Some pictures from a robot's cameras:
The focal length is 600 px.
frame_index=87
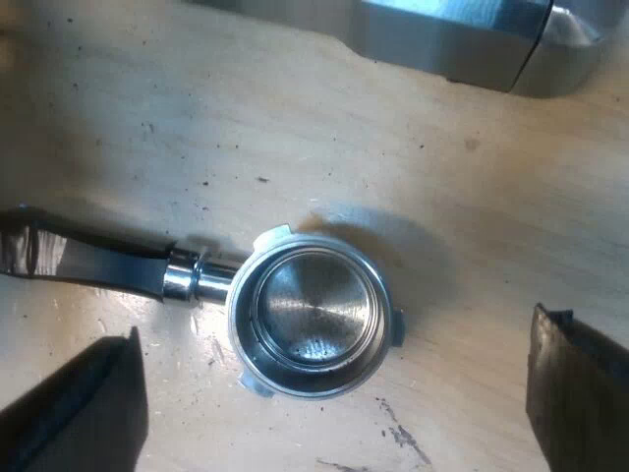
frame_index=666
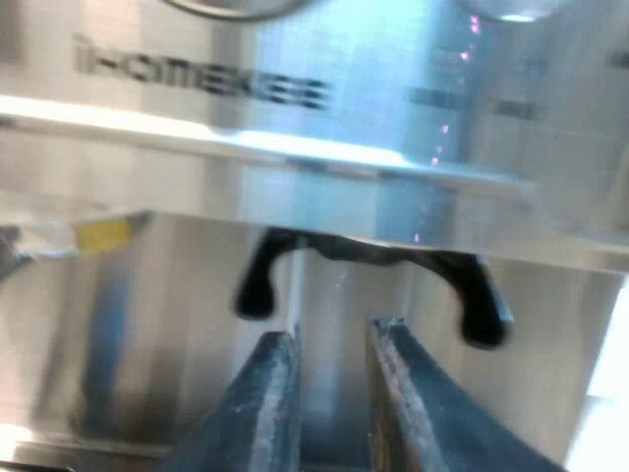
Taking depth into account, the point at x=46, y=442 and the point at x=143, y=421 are 0.04 m apart.
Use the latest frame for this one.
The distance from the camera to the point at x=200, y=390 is 0.27 m.
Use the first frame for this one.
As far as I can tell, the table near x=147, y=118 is 0.25 m from the camera.
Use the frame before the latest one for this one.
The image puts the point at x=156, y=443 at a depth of 0.26 m.
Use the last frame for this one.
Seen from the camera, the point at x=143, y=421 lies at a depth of 0.27 m.
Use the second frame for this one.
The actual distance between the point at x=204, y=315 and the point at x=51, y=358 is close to 0.07 m.
